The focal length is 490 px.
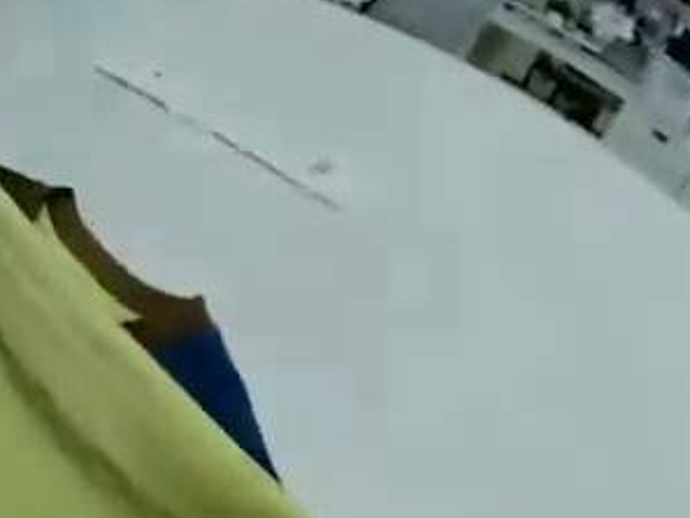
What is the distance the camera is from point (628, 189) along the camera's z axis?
0.614 meters

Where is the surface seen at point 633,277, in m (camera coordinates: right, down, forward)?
(0.268, 0.008, 0.405)

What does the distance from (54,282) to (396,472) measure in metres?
0.151

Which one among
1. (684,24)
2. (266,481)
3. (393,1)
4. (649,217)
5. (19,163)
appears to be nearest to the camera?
(266,481)

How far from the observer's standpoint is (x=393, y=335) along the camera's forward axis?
0.816 ft

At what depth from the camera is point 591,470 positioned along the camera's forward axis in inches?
8.61

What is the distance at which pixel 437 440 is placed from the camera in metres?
0.207

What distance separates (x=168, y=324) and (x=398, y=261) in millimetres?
148

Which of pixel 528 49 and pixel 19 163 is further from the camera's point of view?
pixel 528 49

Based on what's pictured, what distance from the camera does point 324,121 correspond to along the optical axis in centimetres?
42.2

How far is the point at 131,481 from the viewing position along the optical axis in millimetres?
129

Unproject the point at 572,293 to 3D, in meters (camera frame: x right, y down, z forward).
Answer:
(0.170, 0.022, 0.342)

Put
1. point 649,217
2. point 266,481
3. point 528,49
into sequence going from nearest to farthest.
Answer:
point 266,481 < point 649,217 < point 528,49

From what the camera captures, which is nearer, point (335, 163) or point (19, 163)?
point (19, 163)

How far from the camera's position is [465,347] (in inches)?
10.18

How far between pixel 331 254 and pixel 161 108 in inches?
7.96

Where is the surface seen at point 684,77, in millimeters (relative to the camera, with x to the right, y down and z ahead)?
(1374, -811, 1590)

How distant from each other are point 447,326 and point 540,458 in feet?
0.290

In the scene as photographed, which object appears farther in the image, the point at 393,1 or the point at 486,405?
the point at 393,1

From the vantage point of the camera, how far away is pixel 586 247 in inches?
16.22

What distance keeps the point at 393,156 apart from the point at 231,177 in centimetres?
15.3

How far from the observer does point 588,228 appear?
1.461ft

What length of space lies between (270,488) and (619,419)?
0.235 meters
